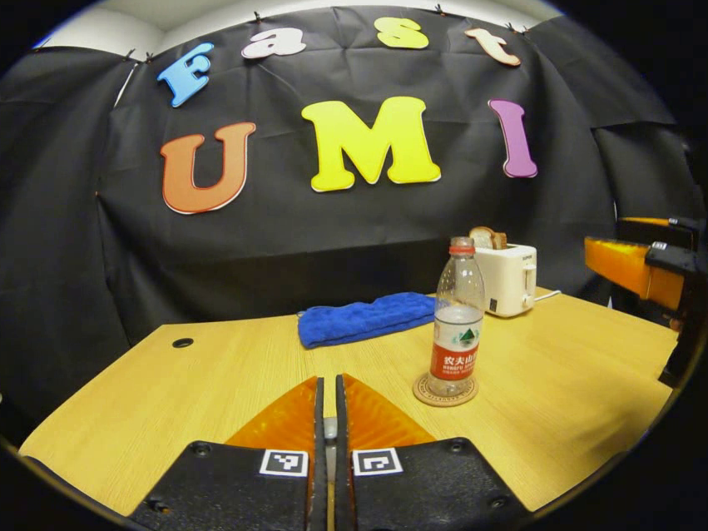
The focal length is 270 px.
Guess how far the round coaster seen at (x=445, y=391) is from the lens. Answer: 11 inches.
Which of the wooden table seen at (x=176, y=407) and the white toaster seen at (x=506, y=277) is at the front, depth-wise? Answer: The wooden table.
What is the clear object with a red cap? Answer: A bottle
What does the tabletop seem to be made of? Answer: Wood
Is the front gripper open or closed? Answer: The gripper is closed or nearly closed.
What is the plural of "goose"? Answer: The plural of "goose" is "geese".
